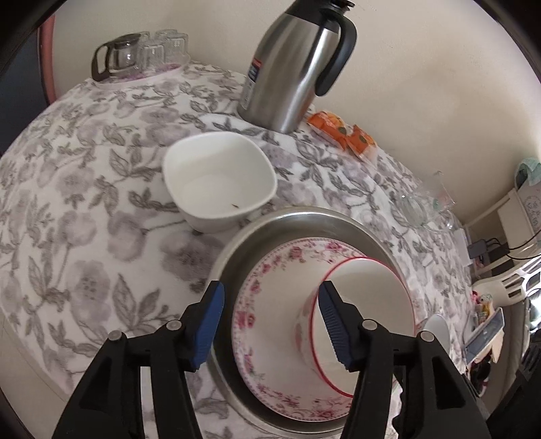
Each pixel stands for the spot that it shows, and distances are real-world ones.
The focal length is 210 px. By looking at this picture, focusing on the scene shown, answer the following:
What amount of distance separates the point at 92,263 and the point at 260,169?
0.221 metres

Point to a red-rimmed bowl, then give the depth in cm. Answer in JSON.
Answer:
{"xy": [369, 304], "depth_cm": 17.9}

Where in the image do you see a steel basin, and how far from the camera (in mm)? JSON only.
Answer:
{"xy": [298, 216], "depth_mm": 213}

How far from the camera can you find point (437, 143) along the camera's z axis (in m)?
0.407

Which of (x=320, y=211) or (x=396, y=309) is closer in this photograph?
(x=396, y=309)

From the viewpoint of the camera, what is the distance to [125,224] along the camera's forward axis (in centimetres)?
19.6

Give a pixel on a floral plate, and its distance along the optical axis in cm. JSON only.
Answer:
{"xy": [264, 304], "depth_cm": 18.1}

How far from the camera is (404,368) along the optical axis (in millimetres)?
59

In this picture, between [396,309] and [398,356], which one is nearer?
[398,356]

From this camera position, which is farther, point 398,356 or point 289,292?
point 289,292

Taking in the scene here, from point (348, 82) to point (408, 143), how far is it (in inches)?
9.46

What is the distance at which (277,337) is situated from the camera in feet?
0.563

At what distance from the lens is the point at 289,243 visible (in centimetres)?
19.3

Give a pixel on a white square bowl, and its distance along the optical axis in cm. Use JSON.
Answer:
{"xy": [216, 179], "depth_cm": 25.8}

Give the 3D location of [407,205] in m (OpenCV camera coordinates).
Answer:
(0.293, -0.058, 0.368)

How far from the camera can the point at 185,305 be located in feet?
0.611

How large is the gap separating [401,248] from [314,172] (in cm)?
20.9

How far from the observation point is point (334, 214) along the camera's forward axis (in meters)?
0.229

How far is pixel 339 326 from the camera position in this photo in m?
0.082

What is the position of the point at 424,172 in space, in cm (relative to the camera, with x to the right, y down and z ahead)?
(48.3, -18.8, 49.6)

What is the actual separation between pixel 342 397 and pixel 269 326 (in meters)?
0.107
